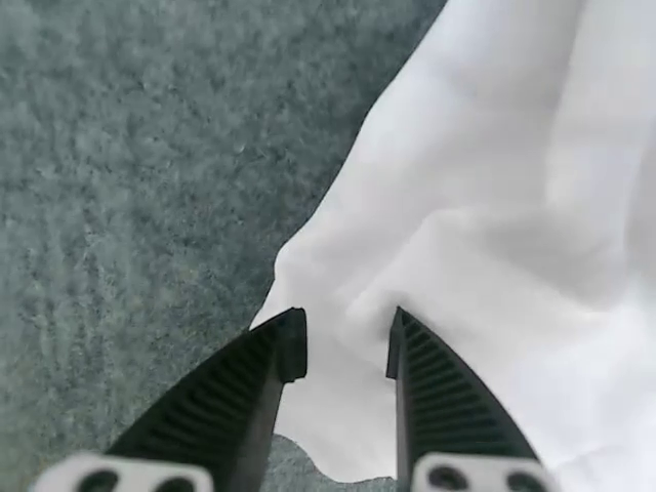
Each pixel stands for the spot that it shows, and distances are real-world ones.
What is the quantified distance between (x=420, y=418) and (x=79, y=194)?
0.437 feet

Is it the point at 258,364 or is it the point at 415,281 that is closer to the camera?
the point at 258,364

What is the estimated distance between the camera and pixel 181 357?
0.178 metres

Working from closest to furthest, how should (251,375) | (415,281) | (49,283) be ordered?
(251,375) → (415,281) → (49,283)

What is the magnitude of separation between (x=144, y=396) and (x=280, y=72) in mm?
132

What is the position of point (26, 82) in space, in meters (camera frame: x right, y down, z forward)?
(-0.097, -0.051, 0.144)

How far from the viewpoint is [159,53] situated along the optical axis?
5.61 inches

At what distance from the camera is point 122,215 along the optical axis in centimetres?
16.0

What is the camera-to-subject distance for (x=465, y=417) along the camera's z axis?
0.298 ft

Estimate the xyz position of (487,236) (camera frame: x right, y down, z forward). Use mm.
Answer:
(45, -3, 138)

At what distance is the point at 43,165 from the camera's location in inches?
6.03

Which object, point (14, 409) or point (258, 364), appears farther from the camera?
point (14, 409)

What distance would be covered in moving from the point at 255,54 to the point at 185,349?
109 millimetres

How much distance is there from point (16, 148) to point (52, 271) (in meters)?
0.044

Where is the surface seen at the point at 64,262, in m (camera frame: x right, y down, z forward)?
(-0.097, 0.006, 0.165)

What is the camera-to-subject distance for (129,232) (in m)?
0.163

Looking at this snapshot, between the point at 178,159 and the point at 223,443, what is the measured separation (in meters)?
0.101

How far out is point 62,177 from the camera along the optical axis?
155mm

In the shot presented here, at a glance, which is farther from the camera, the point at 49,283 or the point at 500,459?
the point at 49,283

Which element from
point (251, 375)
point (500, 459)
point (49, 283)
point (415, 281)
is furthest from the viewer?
point (49, 283)

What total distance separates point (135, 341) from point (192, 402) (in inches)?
3.79

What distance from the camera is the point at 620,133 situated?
142mm

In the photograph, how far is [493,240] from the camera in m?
0.139
